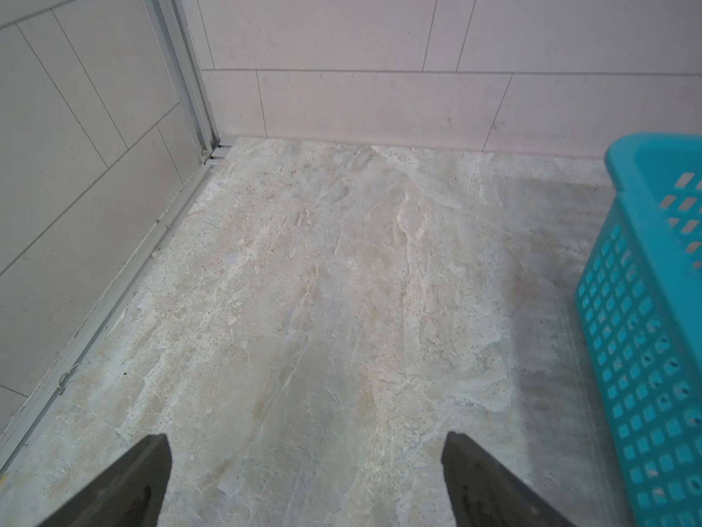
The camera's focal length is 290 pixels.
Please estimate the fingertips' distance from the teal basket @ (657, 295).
15.7 cm
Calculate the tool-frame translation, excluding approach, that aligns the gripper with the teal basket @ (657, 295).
14.8 cm right; 2.5 cm up
